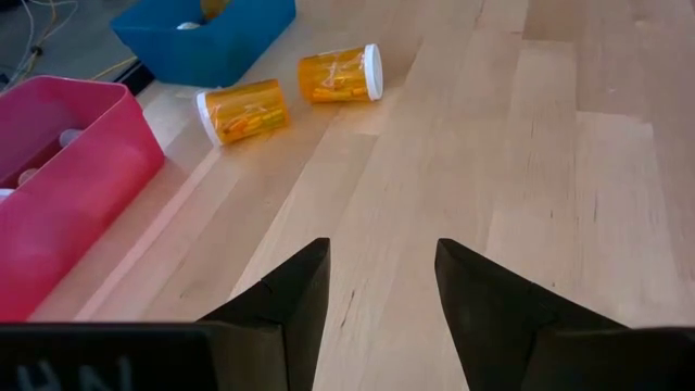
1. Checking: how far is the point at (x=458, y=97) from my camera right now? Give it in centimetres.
31.1
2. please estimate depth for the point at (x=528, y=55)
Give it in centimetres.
33.4
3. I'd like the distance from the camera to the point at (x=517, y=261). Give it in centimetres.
20.7
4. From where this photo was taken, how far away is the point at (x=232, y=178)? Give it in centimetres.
28.8
